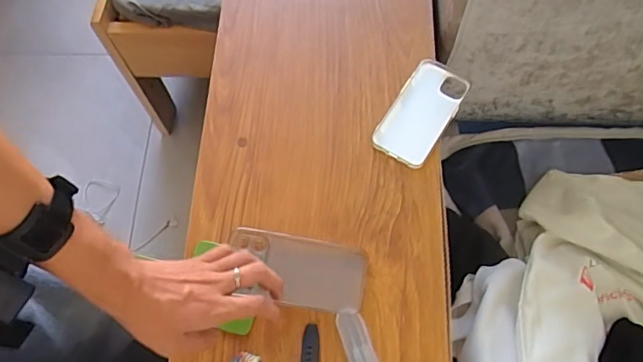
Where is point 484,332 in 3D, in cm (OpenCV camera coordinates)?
(20.2, 18.7, 62.1)

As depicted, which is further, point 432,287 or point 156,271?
point 432,287

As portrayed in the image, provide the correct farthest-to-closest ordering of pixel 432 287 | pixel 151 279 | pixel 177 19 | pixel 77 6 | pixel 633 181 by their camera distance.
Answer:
pixel 77 6 > pixel 177 19 > pixel 633 181 > pixel 432 287 > pixel 151 279

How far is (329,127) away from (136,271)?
0.999ft

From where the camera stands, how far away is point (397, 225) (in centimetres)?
58.7

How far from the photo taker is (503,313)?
63.6 cm

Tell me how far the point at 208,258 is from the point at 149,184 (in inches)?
35.42

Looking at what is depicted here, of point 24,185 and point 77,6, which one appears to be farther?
point 77,6

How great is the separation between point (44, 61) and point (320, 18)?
45.61 inches

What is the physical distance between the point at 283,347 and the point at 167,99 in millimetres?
910

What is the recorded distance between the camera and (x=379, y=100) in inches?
25.68

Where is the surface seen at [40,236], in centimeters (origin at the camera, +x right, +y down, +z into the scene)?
(-20.4, 4.1, 36.5)

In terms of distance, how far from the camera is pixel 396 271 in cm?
56.8

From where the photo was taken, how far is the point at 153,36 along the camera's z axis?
0.977m

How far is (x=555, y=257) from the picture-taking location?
648 mm

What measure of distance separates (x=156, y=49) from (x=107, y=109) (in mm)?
684

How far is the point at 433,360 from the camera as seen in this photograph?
529 millimetres

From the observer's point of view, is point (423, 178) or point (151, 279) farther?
point (423, 178)

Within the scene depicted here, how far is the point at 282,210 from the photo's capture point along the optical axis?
599 millimetres

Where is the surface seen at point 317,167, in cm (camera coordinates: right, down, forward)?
(-0.5, -1.7, 62.1)

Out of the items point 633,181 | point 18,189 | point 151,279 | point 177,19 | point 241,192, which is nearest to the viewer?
point 18,189

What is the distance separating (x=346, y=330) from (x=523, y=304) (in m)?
0.231

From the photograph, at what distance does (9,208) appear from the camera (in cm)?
35.1
